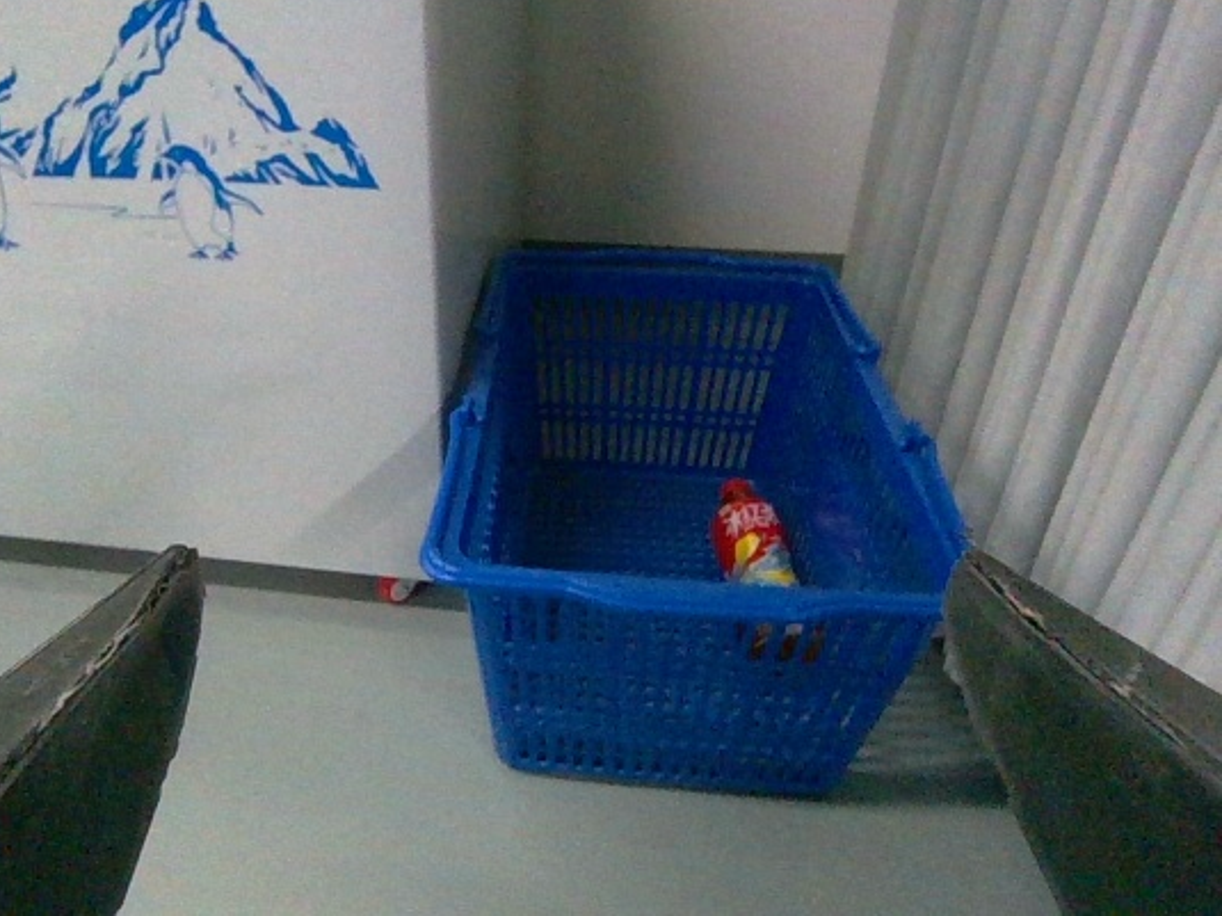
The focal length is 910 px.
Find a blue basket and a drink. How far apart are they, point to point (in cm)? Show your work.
Blue basket: pixel (674, 675), depth ≈ 61.2 cm
Drink: pixel (748, 535), depth ≈ 80.4 cm
Gap in the image plane ≈ 12.0 cm
Depth gap = 80.4 - 61.2 = 19.2 cm
Distance = √(gap in the image plane² + depth gap²) = √(12.0² + 19.2²) = 22.6 cm
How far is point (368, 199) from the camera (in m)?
0.601
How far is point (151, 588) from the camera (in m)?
0.091
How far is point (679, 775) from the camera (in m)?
0.685
